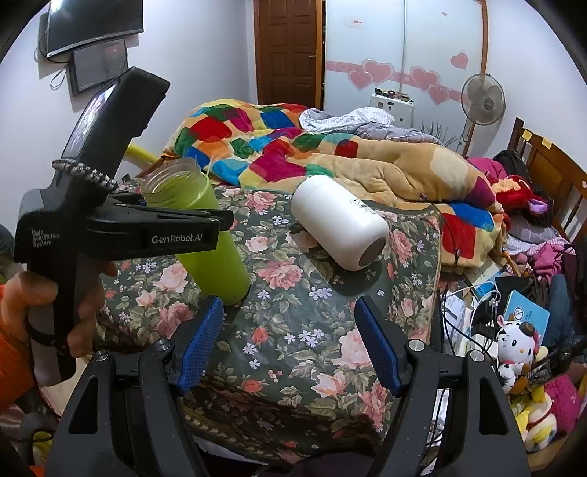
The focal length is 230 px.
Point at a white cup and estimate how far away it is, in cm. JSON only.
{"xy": [339, 222], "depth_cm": 26.9}
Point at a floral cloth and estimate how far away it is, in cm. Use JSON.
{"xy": [294, 323], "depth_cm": 26.1}
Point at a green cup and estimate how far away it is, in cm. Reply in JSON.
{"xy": [217, 257], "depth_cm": 21.4}
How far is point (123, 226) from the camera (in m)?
0.079
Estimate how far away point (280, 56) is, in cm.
204.5
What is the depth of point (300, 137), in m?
0.829
